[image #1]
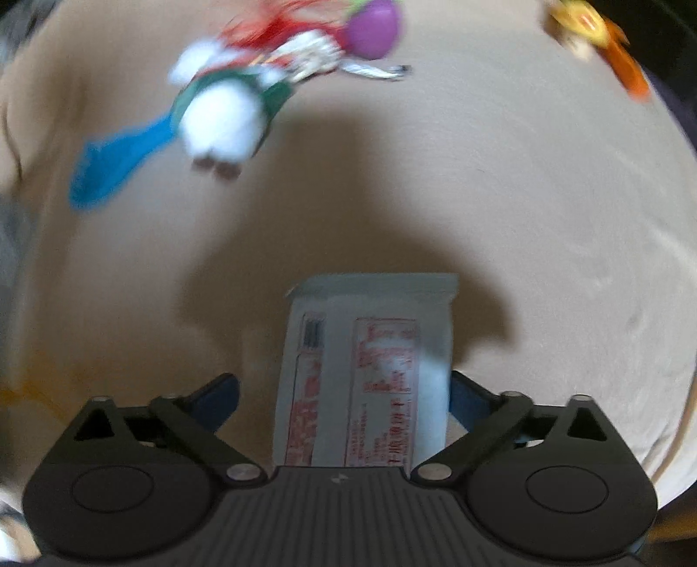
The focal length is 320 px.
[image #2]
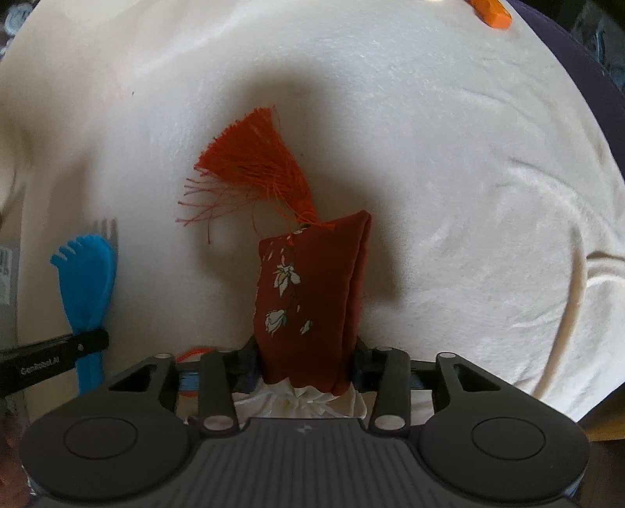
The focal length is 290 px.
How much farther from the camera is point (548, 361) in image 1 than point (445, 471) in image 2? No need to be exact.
10 cm.
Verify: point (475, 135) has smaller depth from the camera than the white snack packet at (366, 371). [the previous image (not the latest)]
No.
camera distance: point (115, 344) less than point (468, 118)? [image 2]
No.
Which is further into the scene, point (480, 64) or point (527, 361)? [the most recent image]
Point (480, 64).
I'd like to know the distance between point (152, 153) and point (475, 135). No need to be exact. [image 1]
25 cm.
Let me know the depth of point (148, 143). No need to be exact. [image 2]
25 cm.
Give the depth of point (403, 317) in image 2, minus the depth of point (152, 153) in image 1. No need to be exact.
-5 cm.
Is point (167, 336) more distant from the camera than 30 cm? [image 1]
No.
